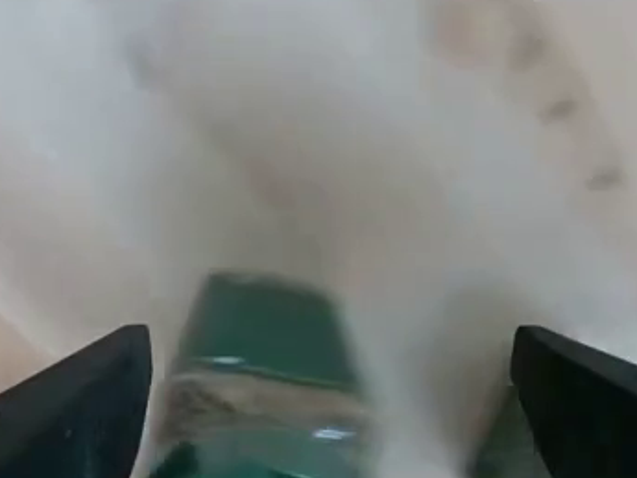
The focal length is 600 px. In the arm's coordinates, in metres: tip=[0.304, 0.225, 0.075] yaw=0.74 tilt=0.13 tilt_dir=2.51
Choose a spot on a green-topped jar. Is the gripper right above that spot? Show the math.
Green-topped jar: at (264, 440)
Going straight down, the gripper lands at: (319, 245)
Gap right in the image ≈ -0.012 m
Gap up in the image ≈ -0.010 m
Image right, in the arm's axes = (cos(yaw), sin(yaw)) = (cos(0.74), sin(0.74)) = (0.738, 0.674)
Image up, in the arm's axes = (-sin(yaw), cos(yaw)) = (-0.674, 0.738)
Move = gap right * image right + gap up * image up = -0.012 * (0.738, 0.674) + (-0.010) * (-0.674, 0.738) = (-0.002, -0.015) m
Target = tip + move = (0.304, 0.225) + (-0.002, -0.015) = (0.302, 0.210) m
Distance to move = sqrt((-0.002)^2 + (-0.015)^2) = 0.015 m
Lined up (within 0.02 m)? 0.015 < 0.02, so yes
